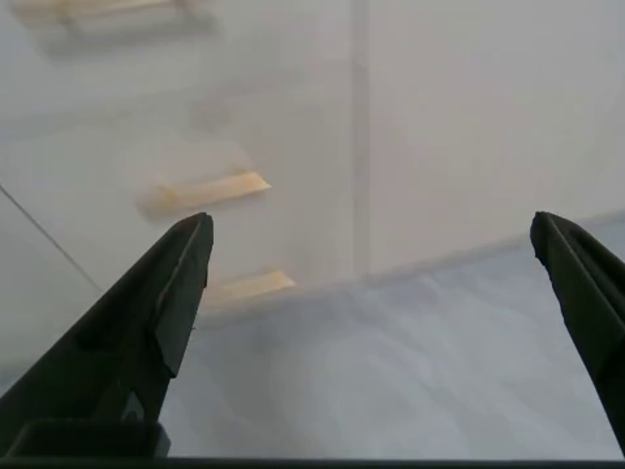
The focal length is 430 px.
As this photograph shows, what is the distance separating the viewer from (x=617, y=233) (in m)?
0.94

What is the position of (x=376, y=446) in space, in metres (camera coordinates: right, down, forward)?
(0.115, 0.376, 0.744)

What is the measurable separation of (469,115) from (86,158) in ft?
1.56

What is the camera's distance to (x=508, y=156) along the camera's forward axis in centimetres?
65.7

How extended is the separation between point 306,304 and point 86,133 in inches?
21.42

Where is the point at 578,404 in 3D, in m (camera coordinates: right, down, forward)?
(0.480, 0.307, 0.725)

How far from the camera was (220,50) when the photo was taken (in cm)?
41.5

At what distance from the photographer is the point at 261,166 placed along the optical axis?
1.791 ft

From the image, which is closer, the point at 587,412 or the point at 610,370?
the point at 610,370

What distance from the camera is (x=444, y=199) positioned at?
2.298 feet

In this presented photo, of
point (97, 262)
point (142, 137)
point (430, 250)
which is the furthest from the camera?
point (430, 250)

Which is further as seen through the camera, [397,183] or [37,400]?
[397,183]

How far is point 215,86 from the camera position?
44.3 cm

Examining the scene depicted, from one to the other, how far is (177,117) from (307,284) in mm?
431

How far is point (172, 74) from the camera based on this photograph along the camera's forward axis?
42.2cm

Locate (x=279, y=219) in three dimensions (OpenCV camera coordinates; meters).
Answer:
(-0.048, -0.023, 0.636)

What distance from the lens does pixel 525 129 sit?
61.5 centimetres

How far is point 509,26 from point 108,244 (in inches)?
22.68

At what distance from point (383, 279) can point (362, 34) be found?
1.769 feet

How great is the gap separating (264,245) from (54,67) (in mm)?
367

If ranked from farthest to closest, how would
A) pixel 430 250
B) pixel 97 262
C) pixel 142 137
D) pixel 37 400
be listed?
pixel 430 250 > pixel 97 262 > pixel 142 137 > pixel 37 400

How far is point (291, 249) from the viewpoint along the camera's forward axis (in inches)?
27.77
